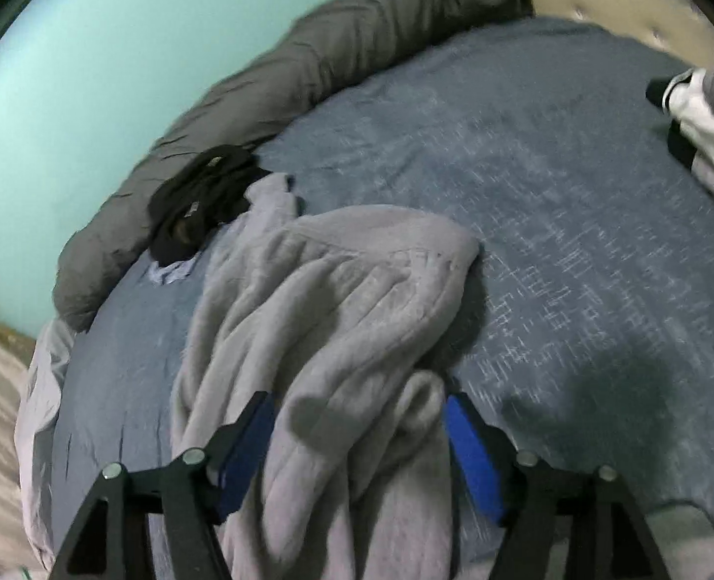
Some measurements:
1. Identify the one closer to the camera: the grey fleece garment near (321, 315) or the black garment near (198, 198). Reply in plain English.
The grey fleece garment.
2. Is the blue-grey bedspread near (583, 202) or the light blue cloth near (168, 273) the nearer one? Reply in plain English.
The closer one is the blue-grey bedspread.
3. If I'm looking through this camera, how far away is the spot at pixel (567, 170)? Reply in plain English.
That's 20.0 cm.
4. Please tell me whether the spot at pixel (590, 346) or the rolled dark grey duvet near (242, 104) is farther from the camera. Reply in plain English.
The rolled dark grey duvet near (242, 104) is the farther one.
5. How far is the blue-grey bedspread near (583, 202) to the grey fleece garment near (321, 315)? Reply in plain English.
The distance is about 21.1 cm.
